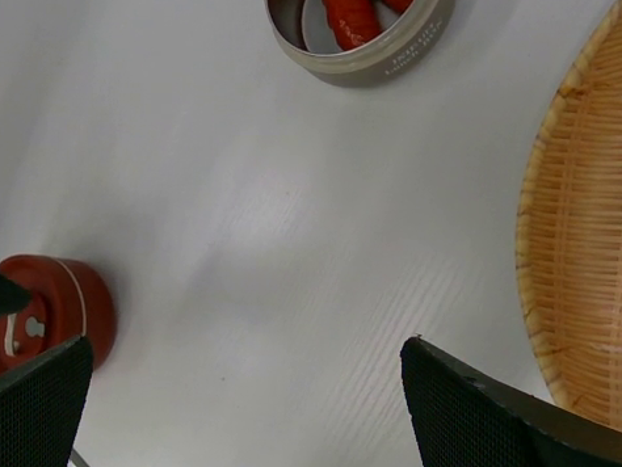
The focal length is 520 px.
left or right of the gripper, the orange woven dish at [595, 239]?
right

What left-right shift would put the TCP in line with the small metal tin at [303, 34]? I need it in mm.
39mm to the right

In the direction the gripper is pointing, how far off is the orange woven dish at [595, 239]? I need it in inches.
4.4in

